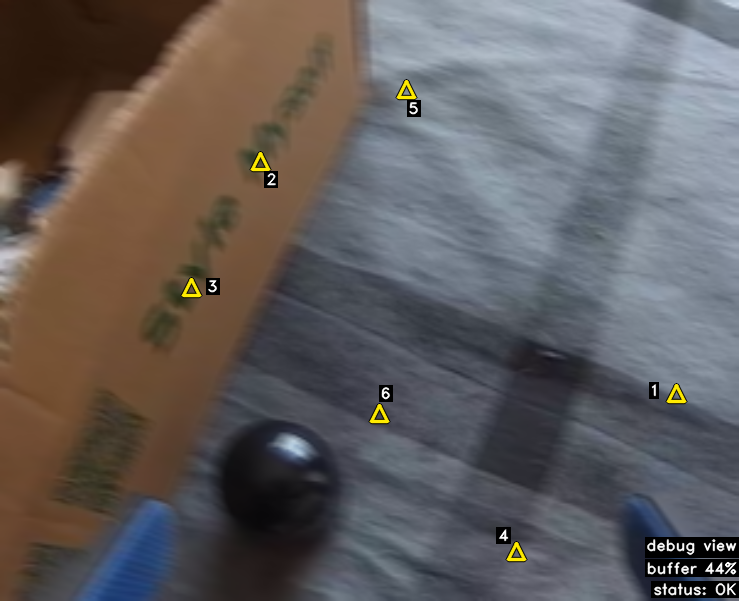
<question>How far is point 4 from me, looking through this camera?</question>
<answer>0.176 m</answer>
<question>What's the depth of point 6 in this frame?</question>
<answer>0.202 m</answer>
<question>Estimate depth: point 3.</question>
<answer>0.165 m</answer>
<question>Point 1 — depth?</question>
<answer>0.195 m</answer>
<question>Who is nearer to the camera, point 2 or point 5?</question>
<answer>Point 2</answer>
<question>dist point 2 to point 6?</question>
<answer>0.097 m</answer>
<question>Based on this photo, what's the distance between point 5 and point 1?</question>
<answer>0.186 m</answer>
